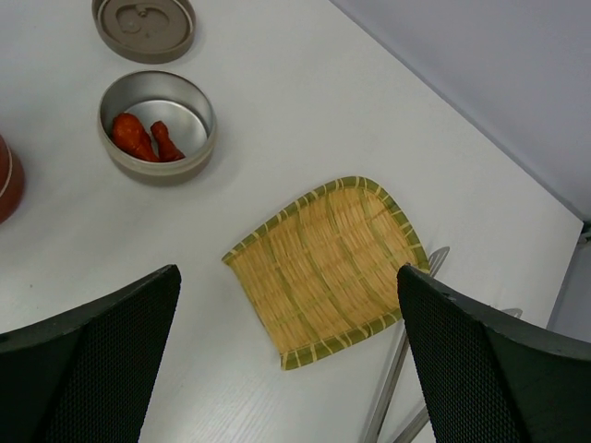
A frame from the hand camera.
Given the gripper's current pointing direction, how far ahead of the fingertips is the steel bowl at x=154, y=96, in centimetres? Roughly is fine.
28 centimetres
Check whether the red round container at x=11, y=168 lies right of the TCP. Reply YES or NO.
NO
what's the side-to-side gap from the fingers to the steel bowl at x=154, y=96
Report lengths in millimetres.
151 millimetres left
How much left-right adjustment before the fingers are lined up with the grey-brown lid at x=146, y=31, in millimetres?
176 millimetres left
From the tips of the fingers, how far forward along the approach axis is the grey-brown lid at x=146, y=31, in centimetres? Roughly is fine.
38 centimetres
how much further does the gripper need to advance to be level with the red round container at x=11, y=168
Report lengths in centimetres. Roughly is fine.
17 centimetres
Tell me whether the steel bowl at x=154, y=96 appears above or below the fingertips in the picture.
above
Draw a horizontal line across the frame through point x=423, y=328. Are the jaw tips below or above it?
above
